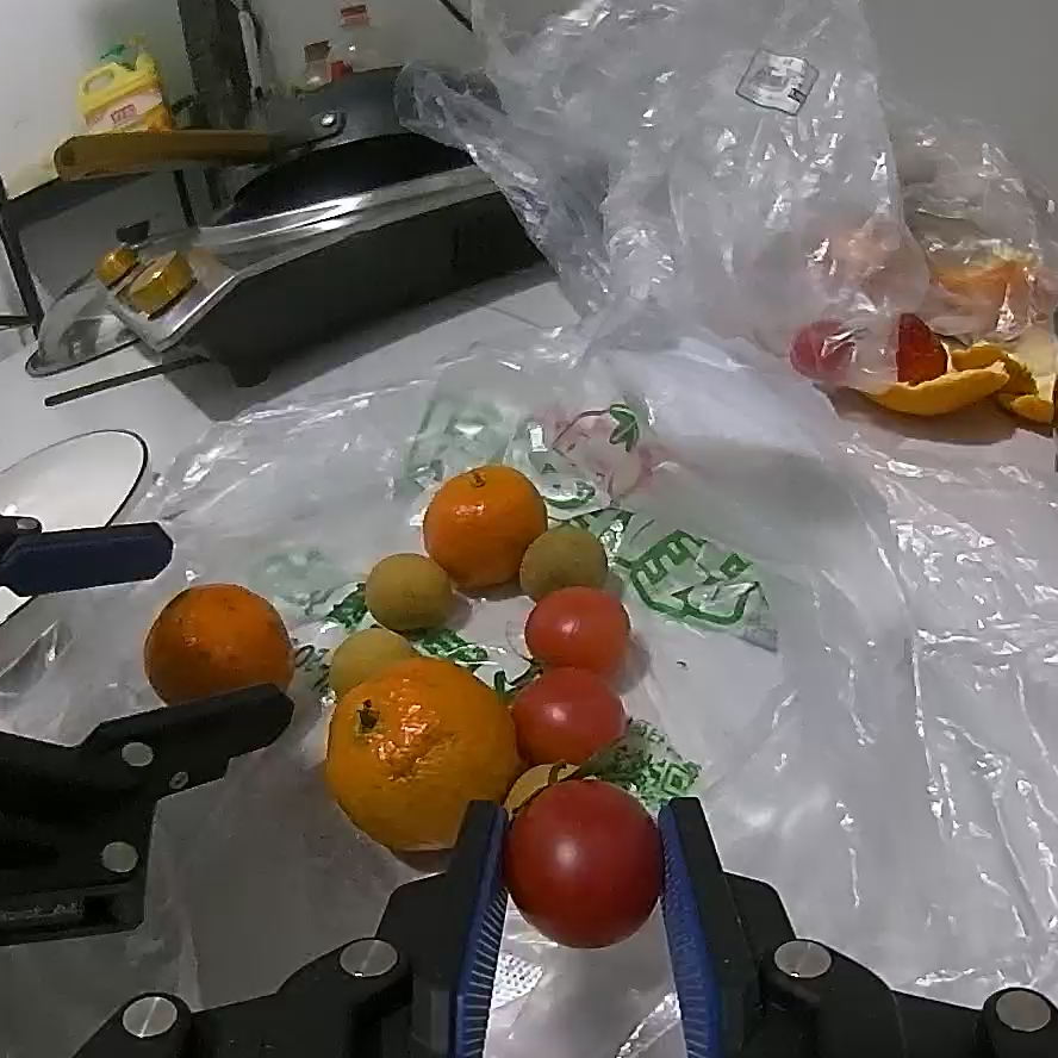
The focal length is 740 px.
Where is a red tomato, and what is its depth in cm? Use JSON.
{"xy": [580, 850], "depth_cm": 10.7}
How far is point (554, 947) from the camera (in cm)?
15.2
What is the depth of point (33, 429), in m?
0.450
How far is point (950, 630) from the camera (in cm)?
13.7
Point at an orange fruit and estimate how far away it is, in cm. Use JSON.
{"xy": [422, 742], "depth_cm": 15.0}
